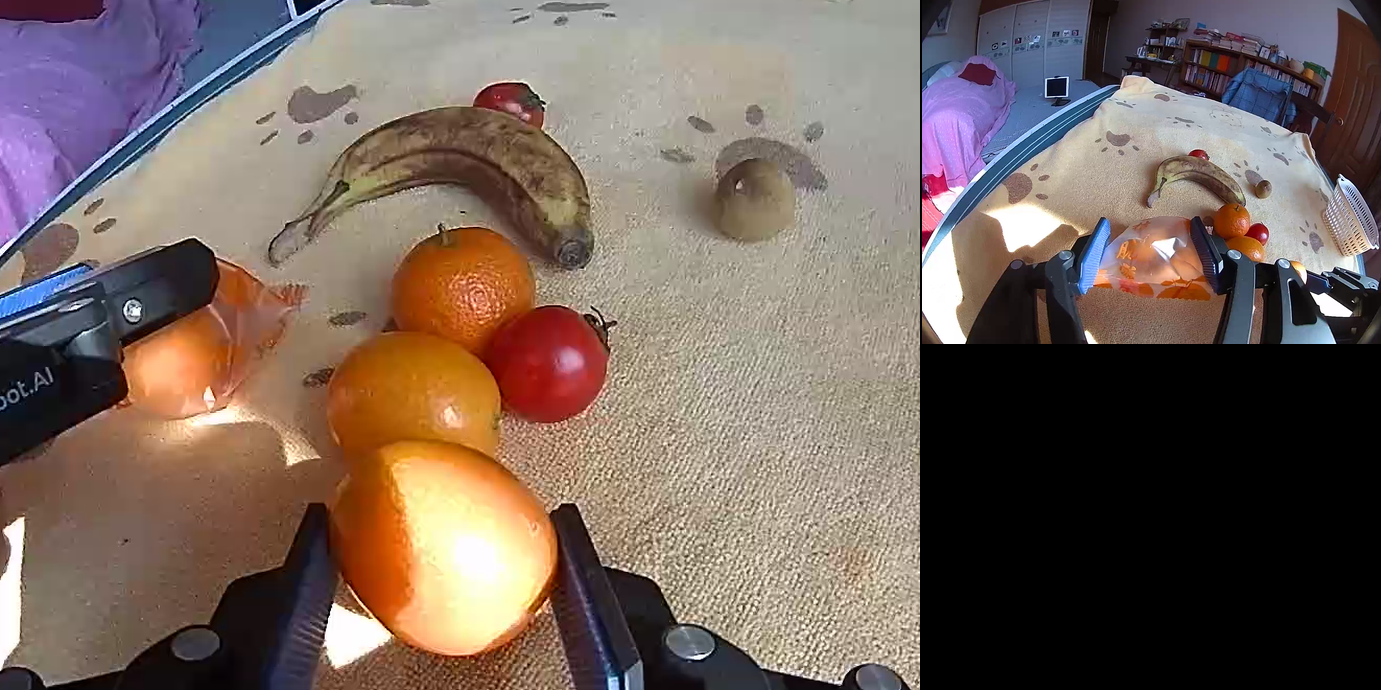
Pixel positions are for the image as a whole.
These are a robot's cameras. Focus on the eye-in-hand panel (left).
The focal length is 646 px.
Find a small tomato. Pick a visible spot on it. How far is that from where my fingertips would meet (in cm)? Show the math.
Where the fingertips would meet: at (440, 541), depth: about 12.9 cm
Small tomato: at (509, 101), depth: about 24.2 cm
Forward = object depth - fingertip depth = 24.2 - 12.9 = 11.3 cm
Right of the fingertips: about 2.9 cm
Down from the fingertips: about -14.1 cm
Distance = sqrt(forward^2 + right^2 + down^2) = sqrt(11.3^2 + 2.9^2 + (-14.1)^2) = 18.3 cm
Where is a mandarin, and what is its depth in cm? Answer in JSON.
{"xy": [463, 286], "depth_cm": 16.9}
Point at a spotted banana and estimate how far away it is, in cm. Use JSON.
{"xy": [455, 160], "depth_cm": 23.1}
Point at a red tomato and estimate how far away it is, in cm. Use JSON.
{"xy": [549, 363], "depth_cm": 15.4}
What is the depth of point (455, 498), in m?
0.102
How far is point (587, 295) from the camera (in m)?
0.195
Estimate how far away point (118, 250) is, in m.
0.286
